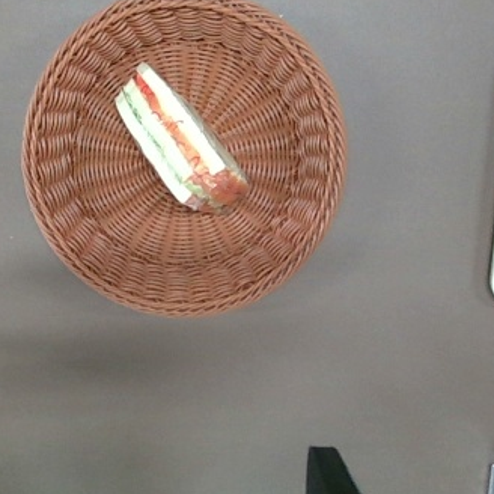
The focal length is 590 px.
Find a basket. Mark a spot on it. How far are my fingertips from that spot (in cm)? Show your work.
Where the fingertips would meet: at (140, 455), depth ≈ 16.3 cm
Basket: at (76, 201), depth ≈ 57.9 cm
Ahead = object depth − fingertip depth = 57.9 − 16.3 = 41.6 cm
Right of the fingertips ≈ -9.4 cm
Down from the fingertips ≈ -11.9 cm
Distance = √(ahead² + right² + down²) = √(41.6² + (-9.4)² + (-11.9)²) = 44.3 cm
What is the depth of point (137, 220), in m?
0.589
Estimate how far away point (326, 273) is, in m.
0.609
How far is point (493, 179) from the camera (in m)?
0.582
